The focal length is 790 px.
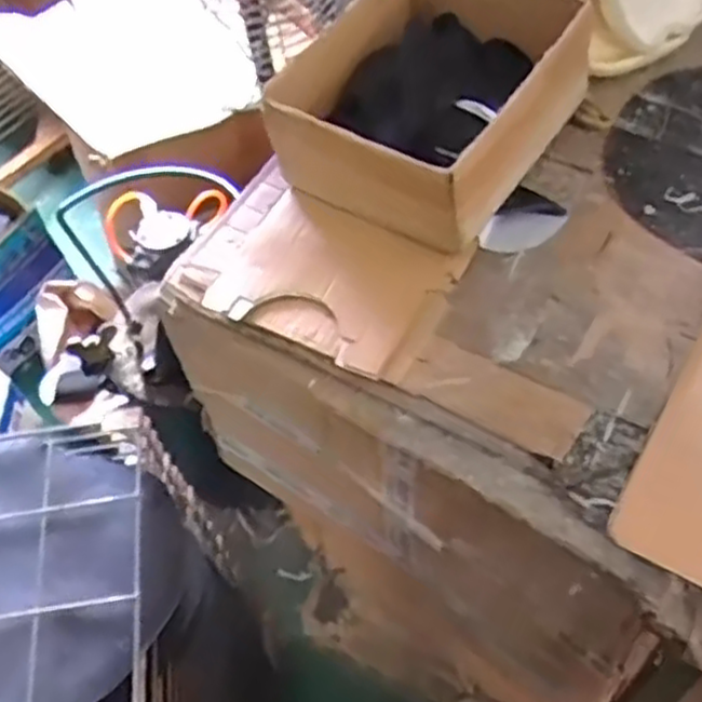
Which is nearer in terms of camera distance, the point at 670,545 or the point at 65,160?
the point at 670,545

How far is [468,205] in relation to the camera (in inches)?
34.12

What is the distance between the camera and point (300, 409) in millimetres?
967

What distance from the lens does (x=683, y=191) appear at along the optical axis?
38.02 inches

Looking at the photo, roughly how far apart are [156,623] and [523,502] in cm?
37.6

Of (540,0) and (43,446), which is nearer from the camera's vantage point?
(43,446)

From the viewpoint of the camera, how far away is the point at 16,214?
1939mm

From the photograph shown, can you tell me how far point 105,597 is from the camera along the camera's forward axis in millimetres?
768

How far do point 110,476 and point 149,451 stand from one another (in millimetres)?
50

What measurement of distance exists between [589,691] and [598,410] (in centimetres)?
31.5

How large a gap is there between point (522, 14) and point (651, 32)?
15.88 inches

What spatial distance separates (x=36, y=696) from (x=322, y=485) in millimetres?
456

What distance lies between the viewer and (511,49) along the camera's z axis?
104.9cm

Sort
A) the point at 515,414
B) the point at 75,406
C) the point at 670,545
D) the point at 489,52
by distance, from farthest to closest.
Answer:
1. the point at 75,406
2. the point at 489,52
3. the point at 515,414
4. the point at 670,545

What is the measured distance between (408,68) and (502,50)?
136 mm

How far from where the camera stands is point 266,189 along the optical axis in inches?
43.13

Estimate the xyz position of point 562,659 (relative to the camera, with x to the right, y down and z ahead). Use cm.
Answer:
(23.5, 34.2, 88.7)

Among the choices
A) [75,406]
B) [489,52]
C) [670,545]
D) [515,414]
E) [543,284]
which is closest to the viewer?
[670,545]

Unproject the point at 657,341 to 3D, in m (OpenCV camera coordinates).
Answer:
(0.334, -0.010, 0.860)

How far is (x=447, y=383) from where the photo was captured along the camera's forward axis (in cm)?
86.9

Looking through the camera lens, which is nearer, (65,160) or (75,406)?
(75,406)

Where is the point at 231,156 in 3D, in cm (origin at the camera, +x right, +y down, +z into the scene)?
(-25.8, -42.3, 171.7)

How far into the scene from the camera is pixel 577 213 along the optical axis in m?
0.954
